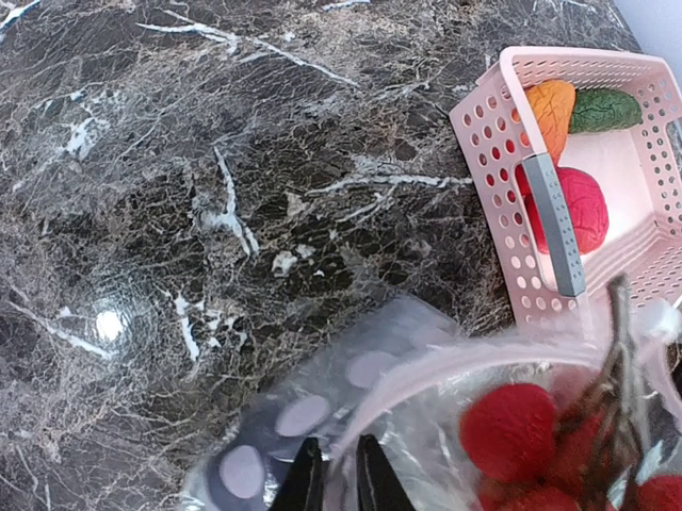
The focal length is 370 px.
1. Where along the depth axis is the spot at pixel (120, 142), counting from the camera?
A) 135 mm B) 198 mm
B) 198 mm
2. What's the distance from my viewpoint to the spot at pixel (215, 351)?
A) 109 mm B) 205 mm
B) 205 mm
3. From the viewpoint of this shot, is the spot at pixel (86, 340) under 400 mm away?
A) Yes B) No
A) Yes
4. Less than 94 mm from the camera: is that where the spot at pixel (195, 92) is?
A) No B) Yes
A) No
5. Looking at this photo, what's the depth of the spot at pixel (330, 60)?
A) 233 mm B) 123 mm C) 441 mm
A) 233 mm
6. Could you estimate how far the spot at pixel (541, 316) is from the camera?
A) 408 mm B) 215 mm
B) 215 mm
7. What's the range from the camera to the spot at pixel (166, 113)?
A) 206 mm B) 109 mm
A) 206 mm
